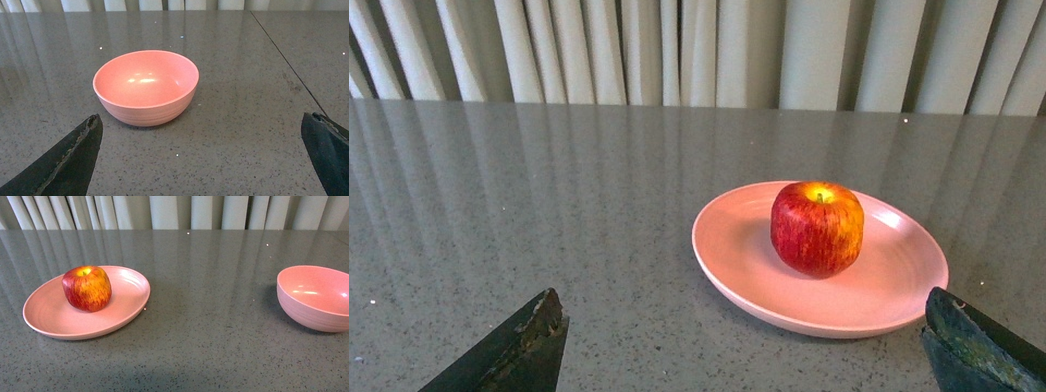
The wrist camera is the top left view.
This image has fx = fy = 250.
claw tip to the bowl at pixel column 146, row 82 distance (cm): 29.0
